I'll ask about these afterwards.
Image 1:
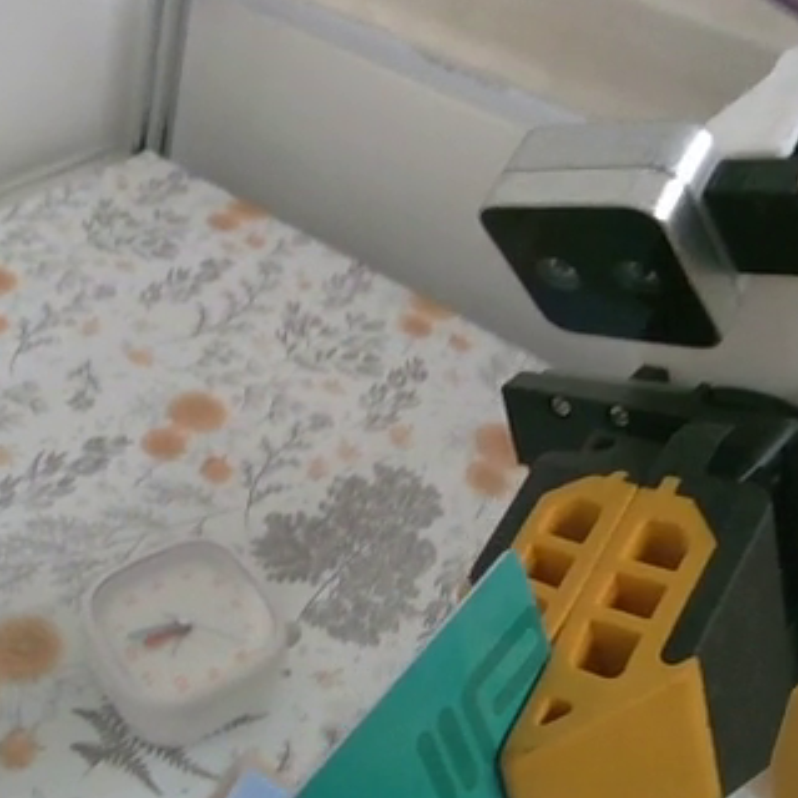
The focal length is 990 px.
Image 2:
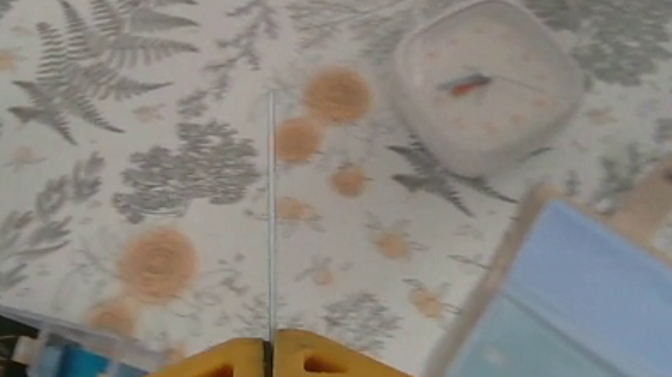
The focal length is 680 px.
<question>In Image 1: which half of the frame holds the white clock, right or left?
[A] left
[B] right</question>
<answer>[A] left</answer>
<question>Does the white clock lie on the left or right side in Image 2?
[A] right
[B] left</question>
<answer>[A] right</answer>
